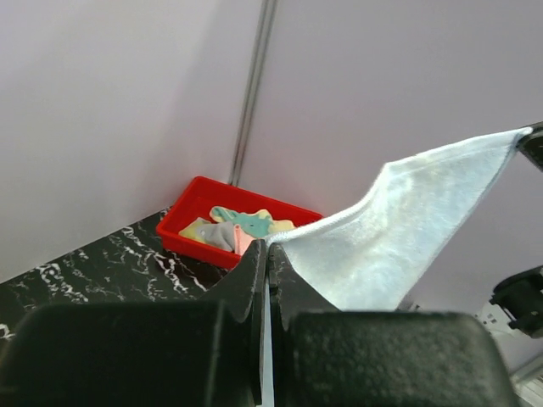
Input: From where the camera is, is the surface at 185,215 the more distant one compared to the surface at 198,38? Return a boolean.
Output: true
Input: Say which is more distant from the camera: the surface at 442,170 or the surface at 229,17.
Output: The surface at 229,17.
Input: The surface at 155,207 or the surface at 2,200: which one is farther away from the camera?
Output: The more distant is the surface at 155,207.
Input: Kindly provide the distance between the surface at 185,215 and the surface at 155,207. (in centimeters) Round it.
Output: I get 9 centimetres.
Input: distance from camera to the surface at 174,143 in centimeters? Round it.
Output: About 92 centimetres.
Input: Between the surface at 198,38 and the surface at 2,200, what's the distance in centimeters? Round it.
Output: ~55 centimetres
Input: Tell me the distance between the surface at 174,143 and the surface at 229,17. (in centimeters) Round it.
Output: Straight line: 36 centimetres.
